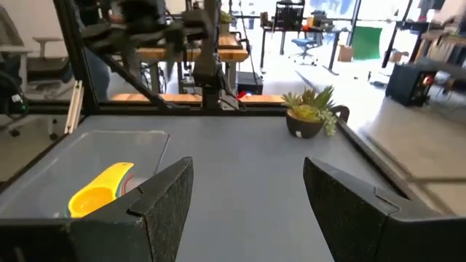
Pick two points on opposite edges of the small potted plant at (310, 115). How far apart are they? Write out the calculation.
Actual size ≈ 12.6 cm
Edge pixels: (307, 89), (314, 135)
Apparent size = √((314 − 307)² + (135 − 89)²) = 47 px
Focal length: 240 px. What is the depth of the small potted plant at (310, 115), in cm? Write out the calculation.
Depth = focal length × actual size ÷ apparent size = 240 × 12.6 ÷ 47 = 64.3 cm
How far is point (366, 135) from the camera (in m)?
2.408
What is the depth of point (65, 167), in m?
0.501
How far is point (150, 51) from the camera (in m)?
1.585
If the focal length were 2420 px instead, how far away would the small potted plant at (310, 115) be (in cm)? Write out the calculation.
Depth = focal length × actual size ÷ apparent size = 2420 × 12.6 ÷ 47 = 648.8 cm
